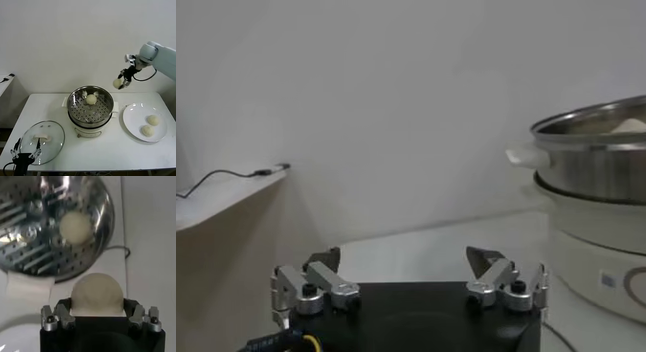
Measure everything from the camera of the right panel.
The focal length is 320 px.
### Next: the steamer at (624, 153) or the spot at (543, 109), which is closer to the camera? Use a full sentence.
Looking at the steamer at (624, 153) and the spot at (543, 109), what sits nearer the lens is the steamer at (624, 153).

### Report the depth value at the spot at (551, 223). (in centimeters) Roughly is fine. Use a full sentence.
Looking through the camera, the spot at (551, 223) is about 45 cm away.

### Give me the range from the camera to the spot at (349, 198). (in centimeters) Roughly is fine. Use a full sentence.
The distance between the lens and the spot at (349, 198) is 75 cm.

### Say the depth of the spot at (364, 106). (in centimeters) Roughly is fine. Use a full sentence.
The z-distance from the camera to the spot at (364, 106) is 70 cm.

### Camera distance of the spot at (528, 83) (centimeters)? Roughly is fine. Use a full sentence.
The distance from the camera to the spot at (528, 83) is 68 cm.

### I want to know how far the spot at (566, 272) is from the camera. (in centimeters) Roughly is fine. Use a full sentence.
In this image, the depth of the spot at (566, 272) is roughly 43 cm.

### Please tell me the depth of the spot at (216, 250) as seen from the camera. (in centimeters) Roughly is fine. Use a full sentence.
The distance from the camera to the spot at (216, 250) is 80 cm.

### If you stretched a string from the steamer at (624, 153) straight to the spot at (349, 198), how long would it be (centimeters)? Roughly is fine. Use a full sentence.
The segment joining the steamer at (624, 153) and the spot at (349, 198) has a length of 57 cm.

